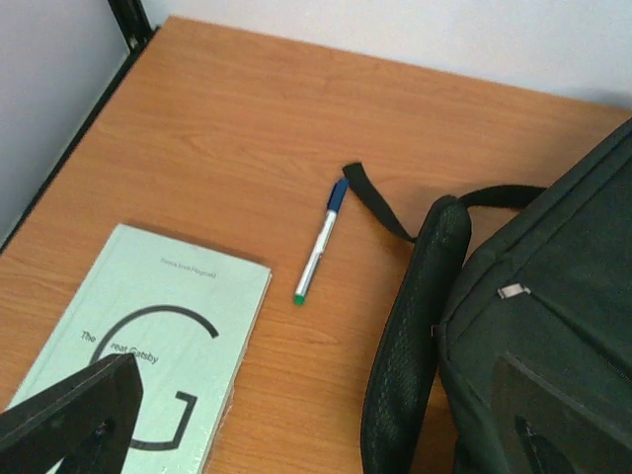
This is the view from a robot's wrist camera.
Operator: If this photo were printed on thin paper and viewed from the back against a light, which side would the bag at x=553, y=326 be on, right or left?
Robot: left
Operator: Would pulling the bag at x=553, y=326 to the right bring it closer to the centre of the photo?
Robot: no
